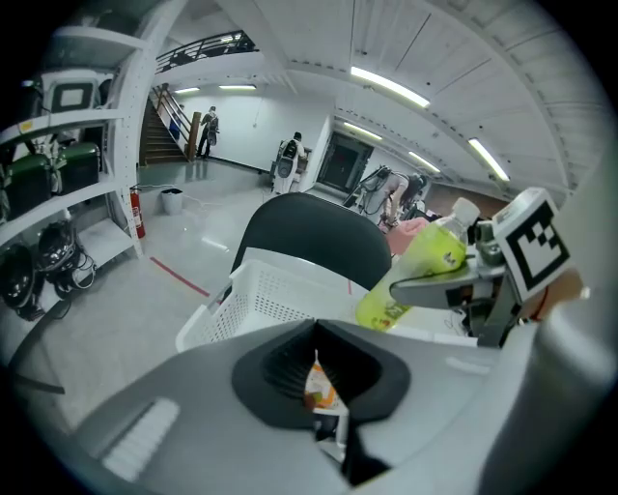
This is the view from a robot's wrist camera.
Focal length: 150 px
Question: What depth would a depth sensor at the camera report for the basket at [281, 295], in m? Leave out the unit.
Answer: 0.38

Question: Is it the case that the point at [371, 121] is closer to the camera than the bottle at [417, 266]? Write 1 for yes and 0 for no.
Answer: 0

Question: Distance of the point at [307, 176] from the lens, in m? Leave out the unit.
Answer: 3.89

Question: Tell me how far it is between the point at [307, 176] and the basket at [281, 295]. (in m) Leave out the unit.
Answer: 4.10

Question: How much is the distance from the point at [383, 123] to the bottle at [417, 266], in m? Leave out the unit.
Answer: 5.01

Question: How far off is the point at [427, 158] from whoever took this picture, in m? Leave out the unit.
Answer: 3.53

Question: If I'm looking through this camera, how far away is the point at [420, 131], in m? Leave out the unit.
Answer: 2.57

